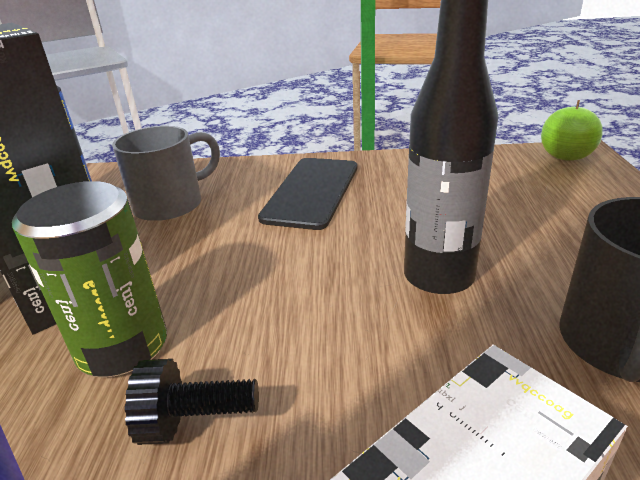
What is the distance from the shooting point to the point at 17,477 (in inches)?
5.67

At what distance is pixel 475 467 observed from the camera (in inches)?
7.50

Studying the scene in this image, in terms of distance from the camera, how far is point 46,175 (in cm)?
34.7

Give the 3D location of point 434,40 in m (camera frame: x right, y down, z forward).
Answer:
(0.468, -0.815, 2.035)

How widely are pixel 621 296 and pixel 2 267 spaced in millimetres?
408

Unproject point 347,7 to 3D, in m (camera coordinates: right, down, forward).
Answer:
(0.187, -1.583, 3.390)

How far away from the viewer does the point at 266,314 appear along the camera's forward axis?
1.285ft

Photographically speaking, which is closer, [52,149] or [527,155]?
[52,149]

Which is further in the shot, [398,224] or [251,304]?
[398,224]

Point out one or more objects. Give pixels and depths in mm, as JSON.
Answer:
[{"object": "phone", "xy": [309, 194], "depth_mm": 541}, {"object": "mug", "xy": [162, 171], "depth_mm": 501}]

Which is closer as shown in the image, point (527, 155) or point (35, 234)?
point (35, 234)

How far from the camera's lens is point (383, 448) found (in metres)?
0.199

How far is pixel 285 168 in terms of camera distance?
621mm

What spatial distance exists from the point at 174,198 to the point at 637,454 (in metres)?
0.440

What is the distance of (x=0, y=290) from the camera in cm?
43.8

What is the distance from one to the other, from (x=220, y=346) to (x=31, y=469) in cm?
13.3

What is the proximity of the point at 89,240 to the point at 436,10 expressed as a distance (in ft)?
13.266

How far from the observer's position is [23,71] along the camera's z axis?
31.5 cm
